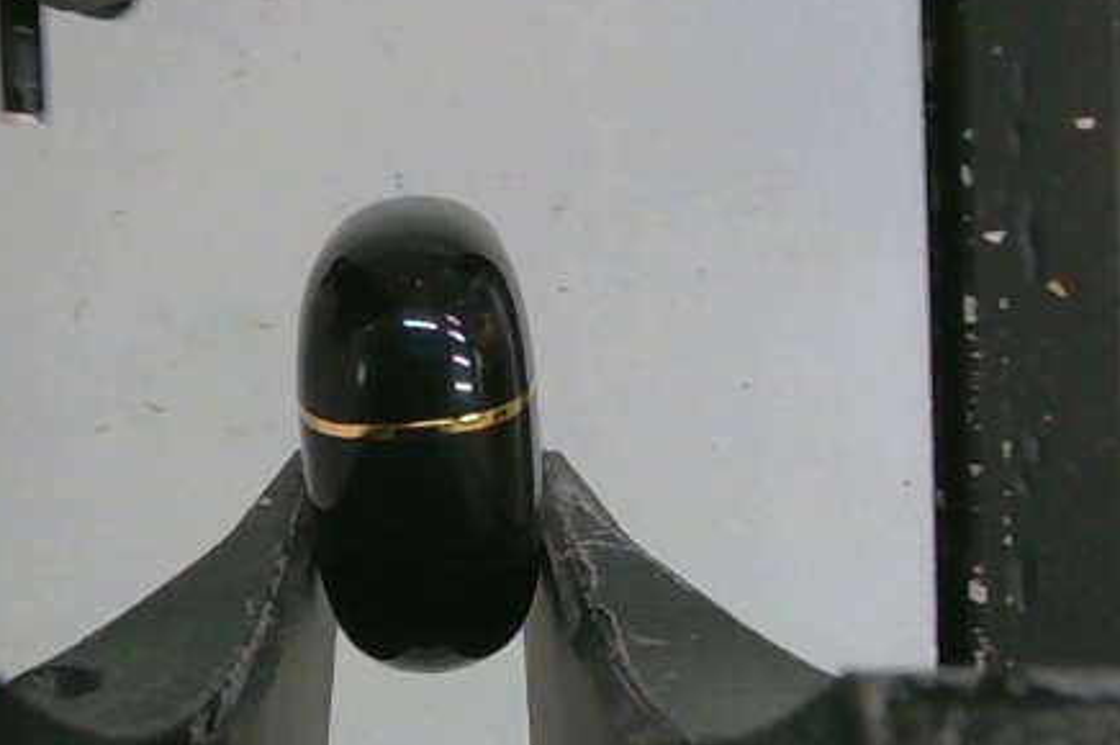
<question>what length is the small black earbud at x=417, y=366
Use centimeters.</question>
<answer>4.6</answer>
